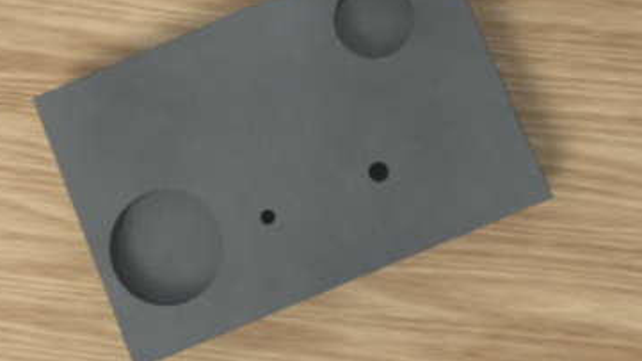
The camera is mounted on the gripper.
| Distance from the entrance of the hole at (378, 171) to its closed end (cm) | 1.2 cm |
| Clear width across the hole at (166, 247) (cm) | 3.8 cm |
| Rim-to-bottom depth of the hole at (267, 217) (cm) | 0.9 cm |
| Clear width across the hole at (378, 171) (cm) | 0.7 cm |
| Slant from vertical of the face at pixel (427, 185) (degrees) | 90 deg |
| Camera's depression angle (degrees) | 84 deg |
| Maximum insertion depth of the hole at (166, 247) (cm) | 0.6 cm |
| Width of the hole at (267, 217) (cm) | 0.5 cm |
